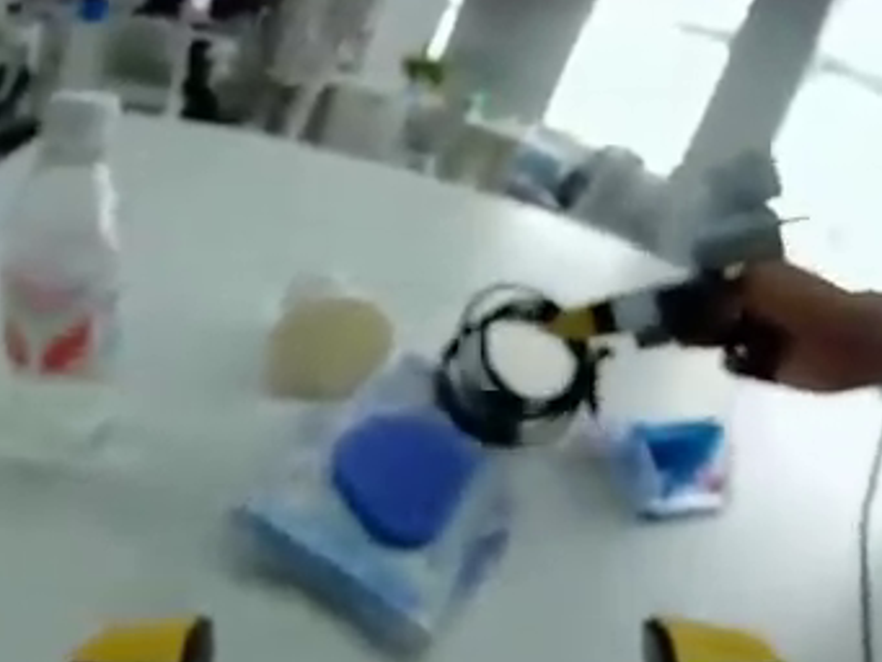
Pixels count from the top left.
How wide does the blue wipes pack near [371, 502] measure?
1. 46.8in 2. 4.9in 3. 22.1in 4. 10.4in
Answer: 2
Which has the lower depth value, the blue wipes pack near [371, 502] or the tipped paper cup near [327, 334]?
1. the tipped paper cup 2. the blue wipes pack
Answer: 2
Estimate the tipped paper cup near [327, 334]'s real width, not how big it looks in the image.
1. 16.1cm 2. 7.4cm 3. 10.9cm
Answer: 2
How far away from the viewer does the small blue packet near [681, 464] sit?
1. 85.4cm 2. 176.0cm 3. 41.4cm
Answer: 3
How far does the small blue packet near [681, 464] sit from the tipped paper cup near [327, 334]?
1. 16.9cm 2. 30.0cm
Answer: 2
